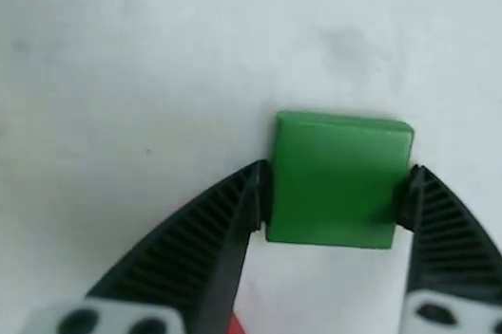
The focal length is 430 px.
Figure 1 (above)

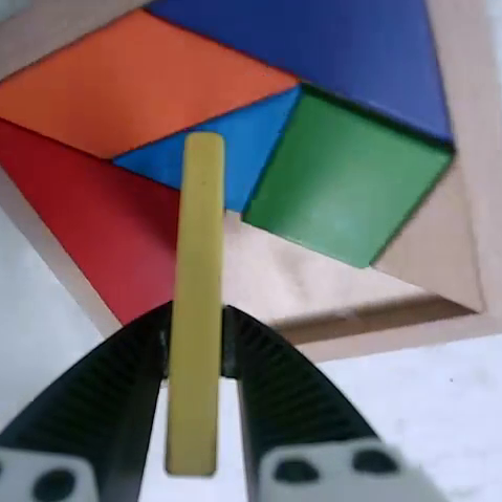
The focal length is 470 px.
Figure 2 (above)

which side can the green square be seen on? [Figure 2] Right
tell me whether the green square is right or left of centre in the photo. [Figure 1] Right
